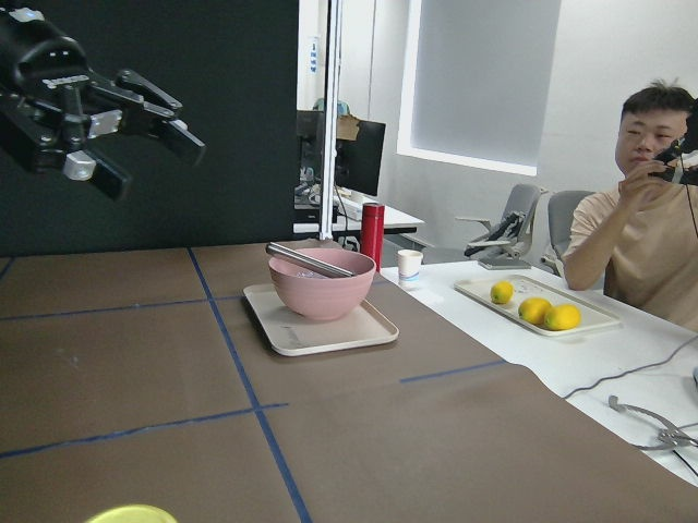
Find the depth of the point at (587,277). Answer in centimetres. 143.6 centimetres.
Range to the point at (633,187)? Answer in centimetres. 124.2 centimetres.
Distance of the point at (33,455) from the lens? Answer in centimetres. 53.7 centimetres.
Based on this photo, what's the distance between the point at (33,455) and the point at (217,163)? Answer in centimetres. 93.9 centimetres.
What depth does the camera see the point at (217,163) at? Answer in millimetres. 1352 millimetres.
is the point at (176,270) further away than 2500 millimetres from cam No.
